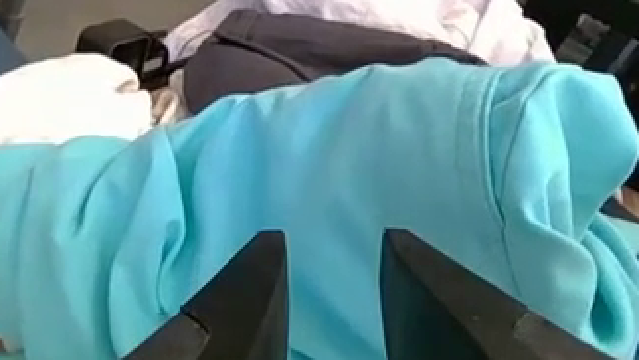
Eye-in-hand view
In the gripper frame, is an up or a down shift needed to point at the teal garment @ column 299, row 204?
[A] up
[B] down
B
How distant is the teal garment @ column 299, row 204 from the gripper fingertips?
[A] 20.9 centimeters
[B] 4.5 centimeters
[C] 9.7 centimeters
C
